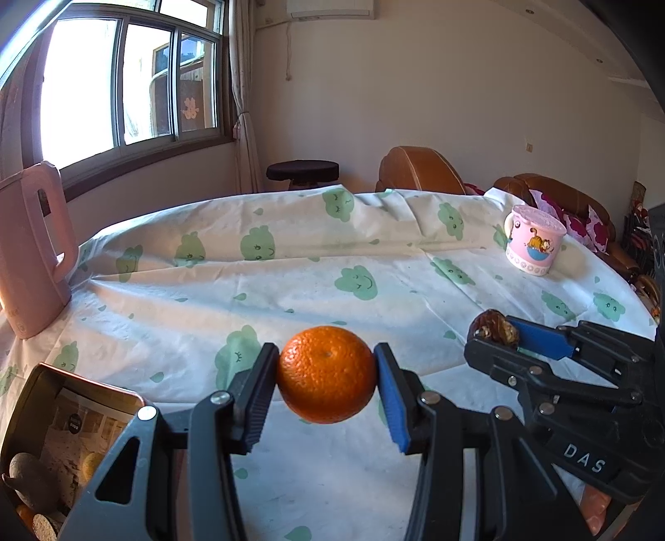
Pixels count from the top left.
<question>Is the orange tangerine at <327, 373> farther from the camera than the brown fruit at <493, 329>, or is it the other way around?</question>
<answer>The brown fruit.</answer>
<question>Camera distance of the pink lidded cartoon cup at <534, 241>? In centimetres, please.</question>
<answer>Around 27.1 centimeters.</answer>
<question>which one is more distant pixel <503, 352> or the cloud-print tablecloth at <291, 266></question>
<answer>The cloud-print tablecloth at <291, 266>.</answer>
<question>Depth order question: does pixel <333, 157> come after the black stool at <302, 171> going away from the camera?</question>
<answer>Yes.</answer>
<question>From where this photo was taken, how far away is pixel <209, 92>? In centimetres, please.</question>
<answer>Around 150.5 centimeters.</answer>
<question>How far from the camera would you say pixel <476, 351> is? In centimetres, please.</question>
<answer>Around 12.0 centimeters.</answer>
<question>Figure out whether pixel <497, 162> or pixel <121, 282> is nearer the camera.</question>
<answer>Pixel <121, 282>.</answer>
